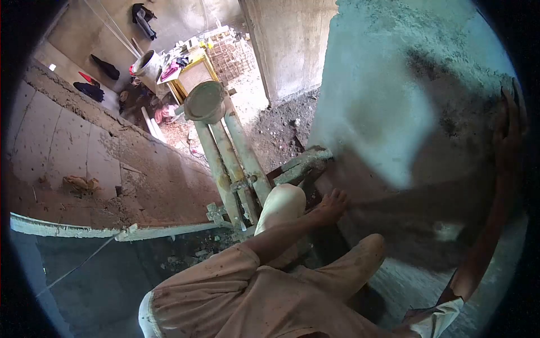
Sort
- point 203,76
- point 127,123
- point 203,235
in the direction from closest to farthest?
point 127,123
point 203,235
point 203,76

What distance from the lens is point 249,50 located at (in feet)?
7.979

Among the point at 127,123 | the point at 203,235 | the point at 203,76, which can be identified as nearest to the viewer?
the point at 127,123

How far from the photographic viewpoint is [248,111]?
251.5cm

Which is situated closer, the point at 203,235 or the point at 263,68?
the point at 263,68

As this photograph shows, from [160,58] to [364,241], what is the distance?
12.463 ft

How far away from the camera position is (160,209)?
2.544 ft

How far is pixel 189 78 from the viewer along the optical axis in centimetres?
229.0

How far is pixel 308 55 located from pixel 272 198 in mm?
1875

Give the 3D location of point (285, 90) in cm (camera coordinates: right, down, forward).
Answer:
(20.4, -109.5, 214.0)

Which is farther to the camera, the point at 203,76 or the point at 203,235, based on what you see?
the point at 203,76

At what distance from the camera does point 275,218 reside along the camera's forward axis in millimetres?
505

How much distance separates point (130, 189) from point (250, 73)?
276.2cm

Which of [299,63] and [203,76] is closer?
[299,63]

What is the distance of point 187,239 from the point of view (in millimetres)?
2209

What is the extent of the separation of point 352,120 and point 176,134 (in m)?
2.772

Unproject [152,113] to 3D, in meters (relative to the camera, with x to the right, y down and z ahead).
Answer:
(-2.436, -1.215, 2.815)

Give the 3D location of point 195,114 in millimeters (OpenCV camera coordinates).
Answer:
(-396, -310, 826)

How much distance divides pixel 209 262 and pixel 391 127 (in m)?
0.520

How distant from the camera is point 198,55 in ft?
7.231

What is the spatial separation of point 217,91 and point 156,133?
2.437 m

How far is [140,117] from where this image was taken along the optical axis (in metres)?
2.986

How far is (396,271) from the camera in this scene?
2.190 ft
